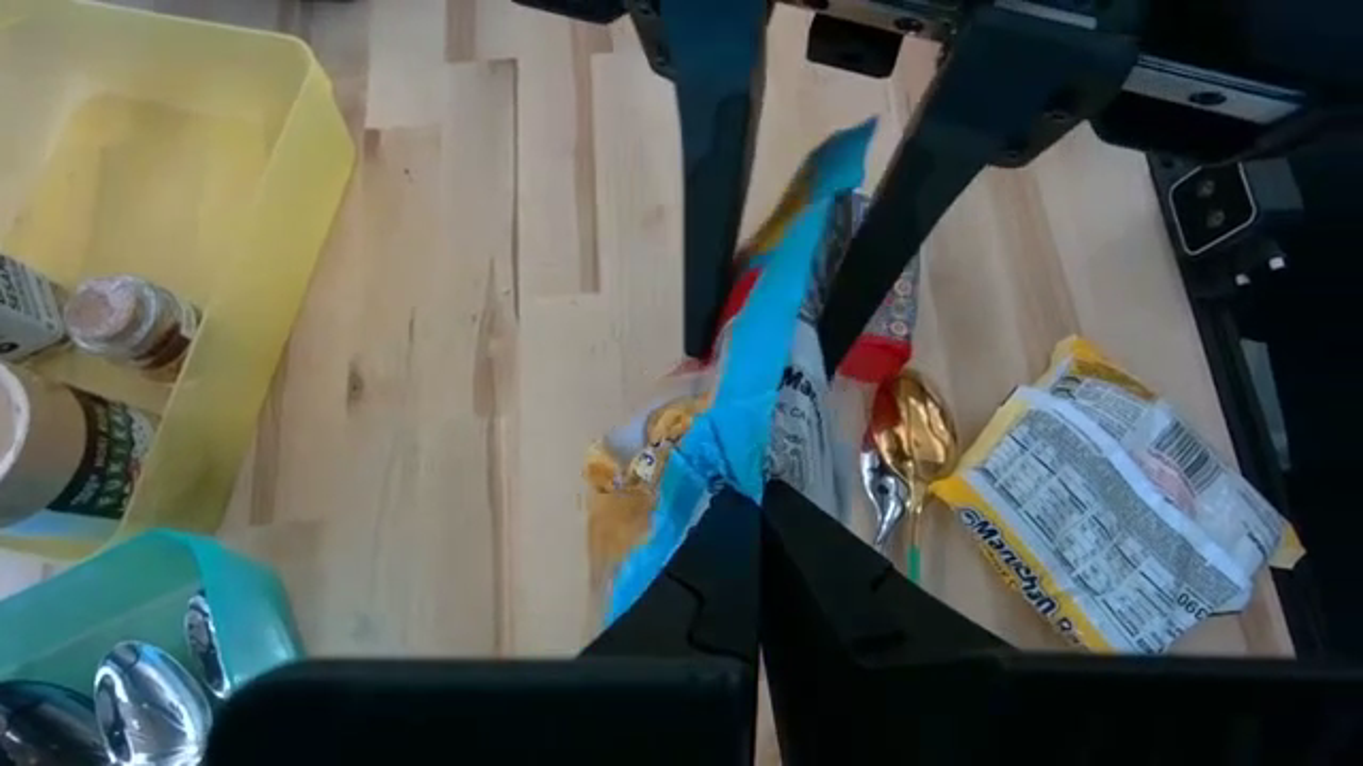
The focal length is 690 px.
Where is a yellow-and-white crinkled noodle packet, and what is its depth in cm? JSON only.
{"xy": [1123, 528], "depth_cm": 29.6}
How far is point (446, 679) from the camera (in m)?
0.035
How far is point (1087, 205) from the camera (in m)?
0.388
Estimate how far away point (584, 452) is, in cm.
34.3
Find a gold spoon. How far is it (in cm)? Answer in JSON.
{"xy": [910, 418], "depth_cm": 33.9}
